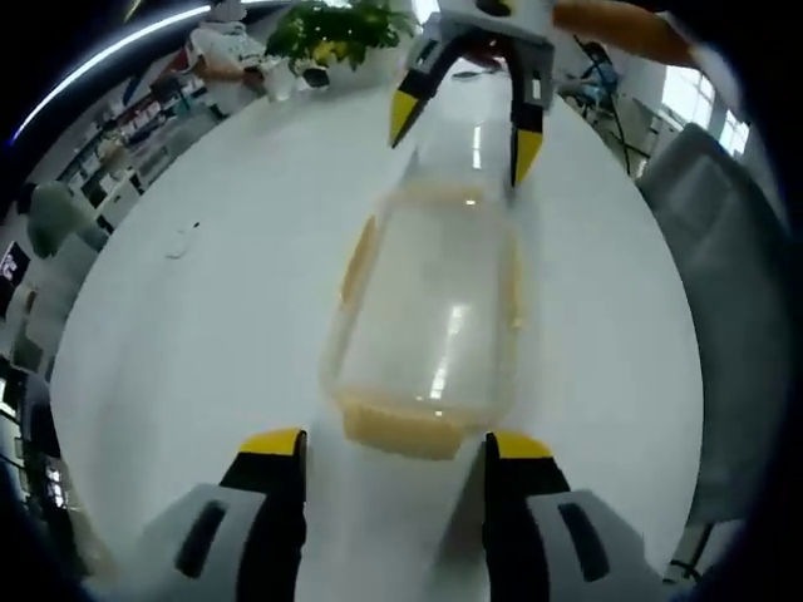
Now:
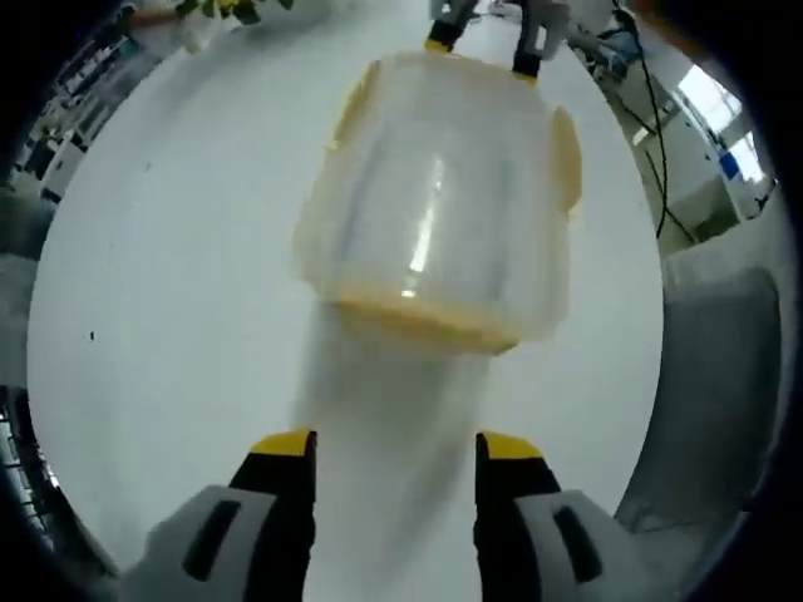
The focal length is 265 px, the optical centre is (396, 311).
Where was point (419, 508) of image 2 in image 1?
[501, 256]
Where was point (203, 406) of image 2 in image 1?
[319, 218]
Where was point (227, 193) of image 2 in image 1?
[343, 144]
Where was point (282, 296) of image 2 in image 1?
[389, 166]
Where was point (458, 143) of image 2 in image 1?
[472, 123]
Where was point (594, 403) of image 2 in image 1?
[602, 214]
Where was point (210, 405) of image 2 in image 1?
[326, 215]
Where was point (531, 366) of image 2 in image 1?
[542, 188]
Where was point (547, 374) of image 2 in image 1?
[555, 192]
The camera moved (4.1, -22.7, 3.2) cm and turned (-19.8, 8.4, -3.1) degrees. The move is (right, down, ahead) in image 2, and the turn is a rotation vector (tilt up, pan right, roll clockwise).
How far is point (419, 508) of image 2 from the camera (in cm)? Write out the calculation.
In image 1: (501, 256)
Lens distortion: too large to triangulate
Estimated depth: about 13.7 cm
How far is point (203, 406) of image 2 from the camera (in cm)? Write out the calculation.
In image 1: (319, 218)
Lens distortion: too large to triangulate
Estimated depth: about 14.0 cm
